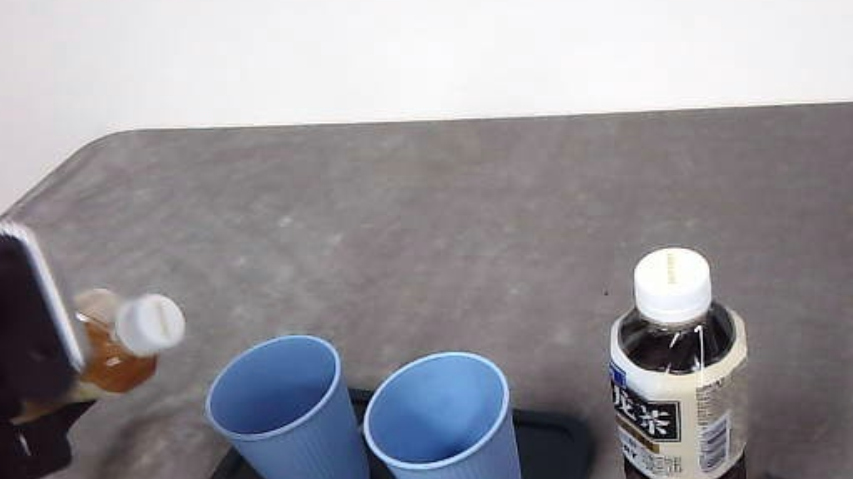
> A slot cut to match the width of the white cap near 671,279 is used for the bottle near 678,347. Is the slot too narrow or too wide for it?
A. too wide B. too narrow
B
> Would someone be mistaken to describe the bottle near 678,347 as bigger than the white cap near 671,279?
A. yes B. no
B
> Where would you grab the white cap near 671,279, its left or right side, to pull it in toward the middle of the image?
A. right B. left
B
